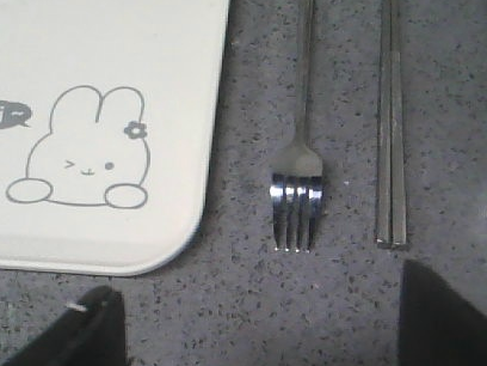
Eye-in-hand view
(1) Say whether the arm needs to shift left or right to align with the fork at [296, 168].
1: left
2: right
Solution: 2
(2) Relative to my gripper, is the white plate at [68, 8] on the left or the right?
1: right
2: left
Solution: 2
(3) Tell me the distance from the viewpoint to the white plate at [68, 8].
1: 342 mm
2: 581 mm
Solution: 1
